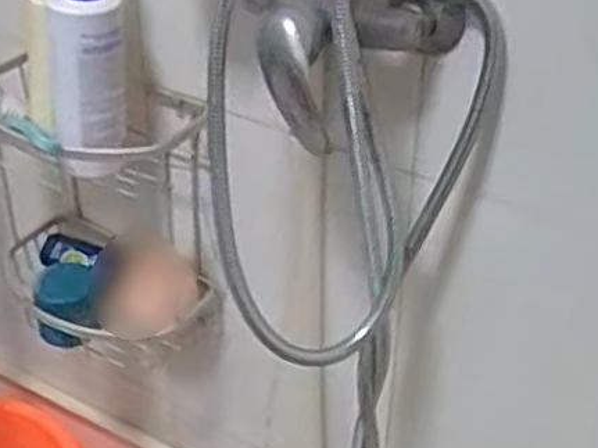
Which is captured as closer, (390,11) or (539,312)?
(390,11)

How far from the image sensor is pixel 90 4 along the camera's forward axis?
2.514ft

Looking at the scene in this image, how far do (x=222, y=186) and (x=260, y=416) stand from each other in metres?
0.428

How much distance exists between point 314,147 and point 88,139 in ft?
0.851

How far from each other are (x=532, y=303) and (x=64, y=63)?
44.9cm

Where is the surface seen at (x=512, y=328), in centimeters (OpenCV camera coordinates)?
(18.8, 9.1, 82.5)

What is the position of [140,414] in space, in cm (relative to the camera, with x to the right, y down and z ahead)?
(-20.1, 24.2, 117.2)

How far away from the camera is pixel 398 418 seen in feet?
3.053

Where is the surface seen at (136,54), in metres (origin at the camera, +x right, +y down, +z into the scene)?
(-0.153, -0.160, 0.865)

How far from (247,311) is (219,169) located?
0.360ft

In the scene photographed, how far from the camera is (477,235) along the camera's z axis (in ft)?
2.533

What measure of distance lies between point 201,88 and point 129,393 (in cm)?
49.6

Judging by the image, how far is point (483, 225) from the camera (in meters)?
0.760

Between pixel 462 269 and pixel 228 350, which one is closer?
pixel 462 269

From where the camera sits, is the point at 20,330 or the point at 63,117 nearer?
the point at 63,117

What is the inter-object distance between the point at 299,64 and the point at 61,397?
2.625 ft

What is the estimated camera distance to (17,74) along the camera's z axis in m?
0.910

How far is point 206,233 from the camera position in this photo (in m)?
0.926

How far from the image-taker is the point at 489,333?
0.838 m

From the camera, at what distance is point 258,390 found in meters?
1.017

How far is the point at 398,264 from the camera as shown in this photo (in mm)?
729

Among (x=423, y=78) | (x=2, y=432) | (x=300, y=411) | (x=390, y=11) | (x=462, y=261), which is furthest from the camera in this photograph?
(x=2, y=432)

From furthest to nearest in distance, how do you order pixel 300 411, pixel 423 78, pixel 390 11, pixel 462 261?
pixel 300 411, pixel 462 261, pixel 423 78, pixel 390 11
